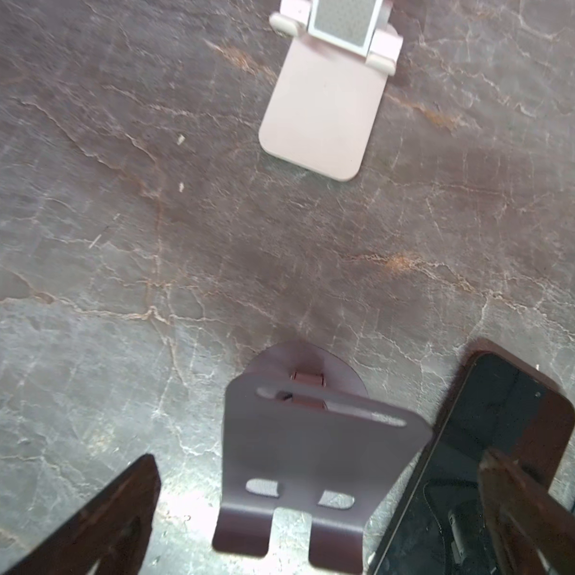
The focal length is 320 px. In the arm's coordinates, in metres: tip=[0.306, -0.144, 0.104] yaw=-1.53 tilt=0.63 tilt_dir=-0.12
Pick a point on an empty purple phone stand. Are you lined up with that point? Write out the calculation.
Empty purple phone stand: pixel (311, 458)
Spot straight below the gripper: (318, 460)
Gap right in the picture ≈ -0.001 m
Gap up in the picture ≈ 0.000 m
Picture right, in the arm's axes = (cos(yaw), sin(yaw)) = (cos(-1.53), sin(-1.53)) = (0.041, -0.999)
Picture up, in the arm's axes = (-sin(yaw), cos(yaw)) = (0.999, 0.041)
Move = gap right · picture right + gap up · picture up = -0.001 · (0.041, -0.999) + 0.000 · (0.999, 0.041) = (0.000, 0.001) m
Target = tip + move = (0.306, -0.144) + (0.000, 0.001) = (0.306, -0.143) m
Distance to move = √(0.000² + 0.001²) = 0.001 m
Lined up (within 0.02 m)? 0.001 < 0.02, so yes
